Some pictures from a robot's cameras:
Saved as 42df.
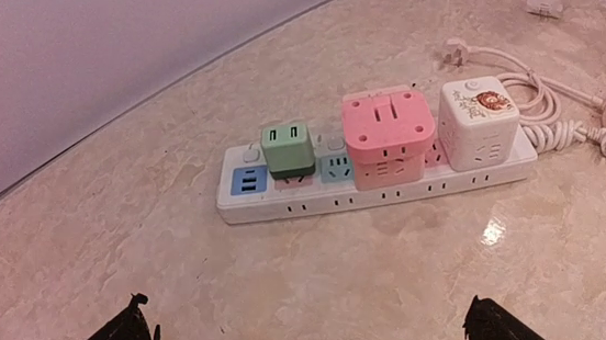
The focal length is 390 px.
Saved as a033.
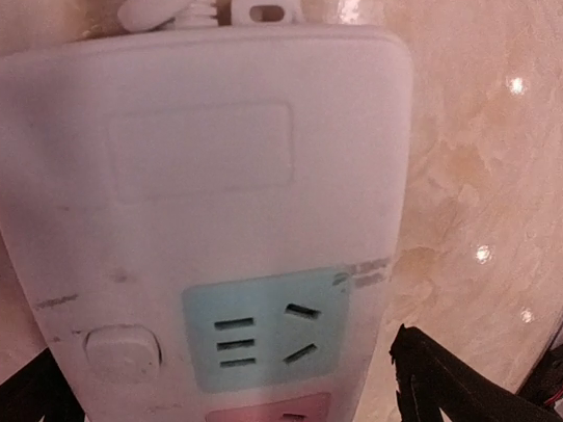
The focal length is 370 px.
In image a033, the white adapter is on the left.
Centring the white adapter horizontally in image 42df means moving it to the left.
